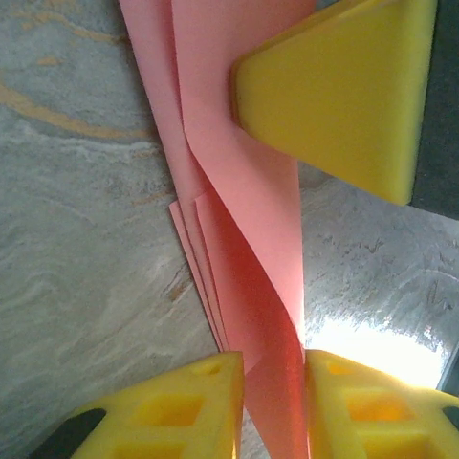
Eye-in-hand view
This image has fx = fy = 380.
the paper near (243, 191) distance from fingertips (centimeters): 4
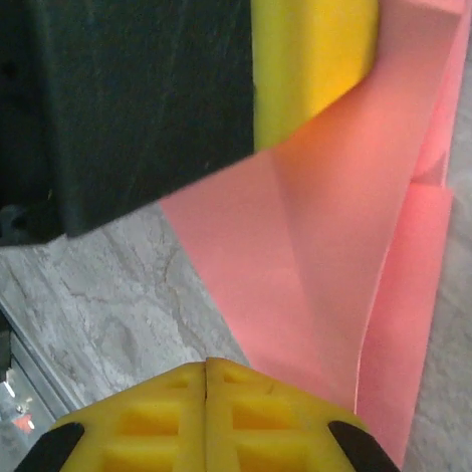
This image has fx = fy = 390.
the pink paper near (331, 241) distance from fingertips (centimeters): 5
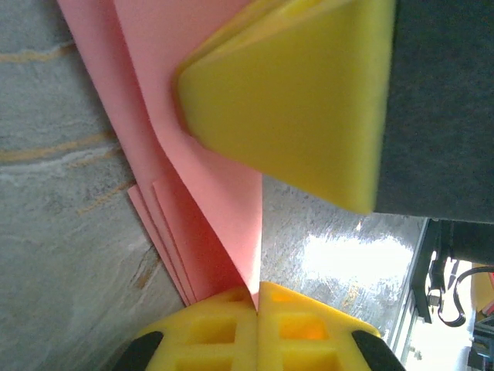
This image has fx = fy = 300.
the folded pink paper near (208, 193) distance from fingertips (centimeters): 4
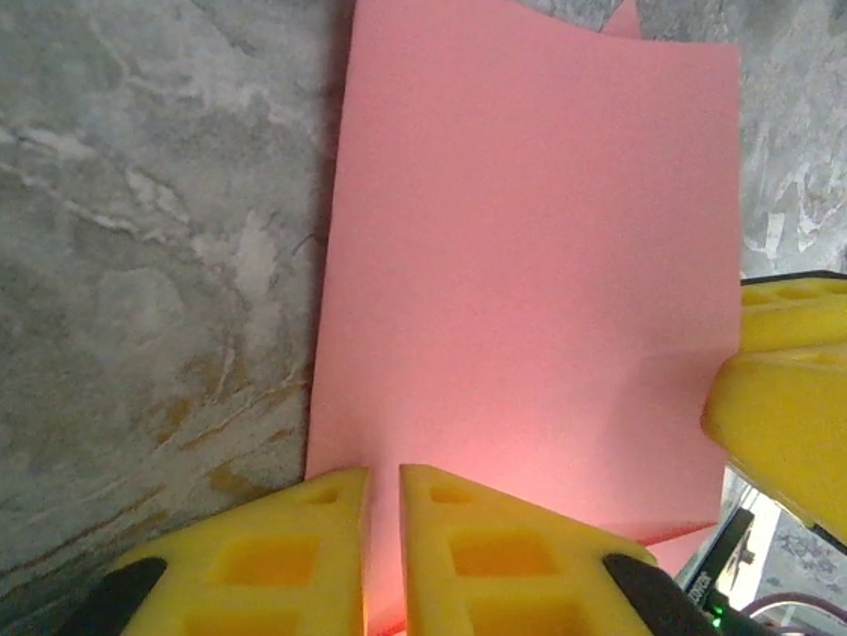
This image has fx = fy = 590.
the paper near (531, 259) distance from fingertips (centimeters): 5
